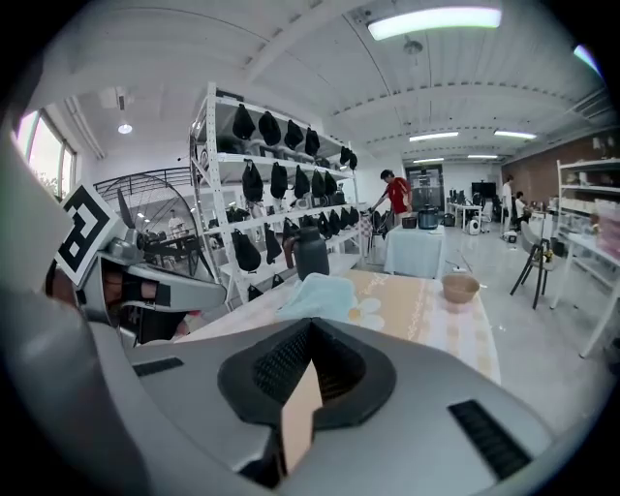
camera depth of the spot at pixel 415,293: 39.2 cm
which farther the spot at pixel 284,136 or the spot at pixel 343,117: The spot at pixel 343,117
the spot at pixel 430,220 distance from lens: 143.4 cm
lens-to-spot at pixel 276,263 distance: 106.1 cm
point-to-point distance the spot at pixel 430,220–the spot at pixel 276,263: 175.9 cm
